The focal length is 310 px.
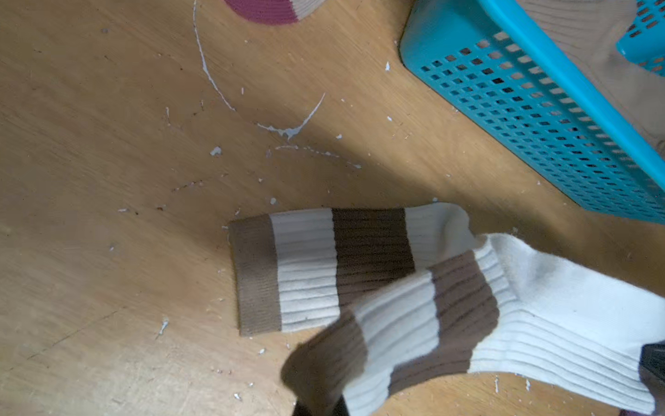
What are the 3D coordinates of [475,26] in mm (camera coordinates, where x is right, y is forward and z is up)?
(81, 189, 97)

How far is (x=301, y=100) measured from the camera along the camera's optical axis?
0.220 meters

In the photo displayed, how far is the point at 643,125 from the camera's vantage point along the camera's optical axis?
0.320m

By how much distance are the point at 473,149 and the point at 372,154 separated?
0.109 m

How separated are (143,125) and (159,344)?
12.0 cm

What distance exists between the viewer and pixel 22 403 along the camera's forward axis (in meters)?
0.143

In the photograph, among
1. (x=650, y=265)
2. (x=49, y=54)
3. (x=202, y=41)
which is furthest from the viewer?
(x=650, y=265)

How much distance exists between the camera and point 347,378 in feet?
0.298

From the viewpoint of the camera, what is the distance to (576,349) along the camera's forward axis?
17.9cm

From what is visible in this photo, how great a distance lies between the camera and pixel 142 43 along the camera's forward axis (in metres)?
0.176

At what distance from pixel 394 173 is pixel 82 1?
22.1cm

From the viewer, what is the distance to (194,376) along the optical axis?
180mm

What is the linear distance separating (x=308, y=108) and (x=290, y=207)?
0.067 m

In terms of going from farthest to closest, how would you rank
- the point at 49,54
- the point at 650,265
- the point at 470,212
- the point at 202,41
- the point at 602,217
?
the point at 650,265 > the point at 602,217 > the point at 470,212 > the point at 202,41 > the point at 49,54

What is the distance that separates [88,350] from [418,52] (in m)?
0.275

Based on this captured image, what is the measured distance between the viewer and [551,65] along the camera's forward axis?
0.567 feet

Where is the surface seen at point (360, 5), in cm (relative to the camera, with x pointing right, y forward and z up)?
(2.0, 24.5, 14.3)

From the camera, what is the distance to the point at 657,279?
44.8cm

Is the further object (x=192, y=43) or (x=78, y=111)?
(x=192, y=43)

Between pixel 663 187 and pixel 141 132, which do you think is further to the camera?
pixel 663 187

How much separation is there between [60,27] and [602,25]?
0.392m

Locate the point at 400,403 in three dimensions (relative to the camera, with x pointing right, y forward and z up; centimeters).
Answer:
(5.4, 24.9, -14.8)

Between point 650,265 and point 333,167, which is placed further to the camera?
point 650,265
